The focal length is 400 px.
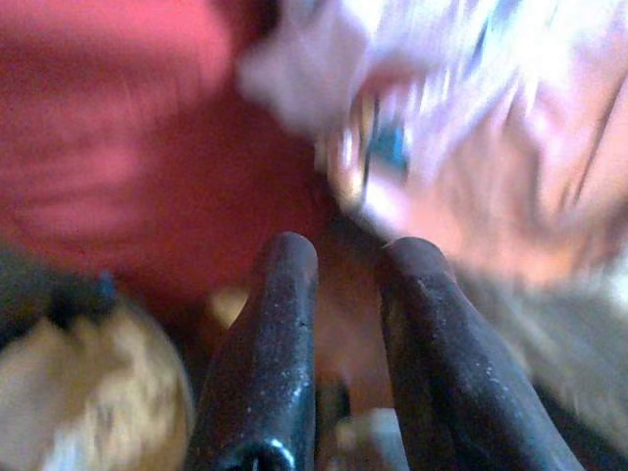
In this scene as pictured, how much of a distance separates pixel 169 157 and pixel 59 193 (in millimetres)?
74

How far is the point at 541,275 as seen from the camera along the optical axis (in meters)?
0.275

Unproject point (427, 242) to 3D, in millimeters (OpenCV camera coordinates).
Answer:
(27, 1, 96)

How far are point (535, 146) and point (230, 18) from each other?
0.221 metres

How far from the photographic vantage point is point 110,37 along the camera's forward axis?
17.6 centimetres

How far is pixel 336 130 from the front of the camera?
0.972 ft

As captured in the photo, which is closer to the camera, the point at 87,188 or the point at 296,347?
the point at 296,347

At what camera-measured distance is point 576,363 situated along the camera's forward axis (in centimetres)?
37.6

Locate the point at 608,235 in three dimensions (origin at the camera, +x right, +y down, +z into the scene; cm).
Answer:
(18.1, -0.2, 24.5)

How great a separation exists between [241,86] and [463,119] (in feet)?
0.528

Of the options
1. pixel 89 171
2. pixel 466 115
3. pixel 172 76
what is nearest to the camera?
pixel 172 76

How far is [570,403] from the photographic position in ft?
1.441

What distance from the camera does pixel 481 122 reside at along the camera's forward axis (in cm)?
29.2

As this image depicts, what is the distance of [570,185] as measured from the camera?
0.263 m

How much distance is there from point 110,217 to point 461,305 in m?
0.308

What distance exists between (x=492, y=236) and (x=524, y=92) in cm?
10.9

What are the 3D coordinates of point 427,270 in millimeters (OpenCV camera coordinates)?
(22, 7, 80)

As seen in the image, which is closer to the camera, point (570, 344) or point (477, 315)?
point (477, 315)

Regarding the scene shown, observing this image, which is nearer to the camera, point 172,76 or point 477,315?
point 477,315

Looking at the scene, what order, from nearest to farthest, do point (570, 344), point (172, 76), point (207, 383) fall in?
1. point (207, 383)
2. point (172, 76)
3. point (570, 344)

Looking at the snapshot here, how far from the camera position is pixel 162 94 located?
0.752 ft

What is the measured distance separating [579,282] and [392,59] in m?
0.190

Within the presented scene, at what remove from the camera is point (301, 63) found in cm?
26.1
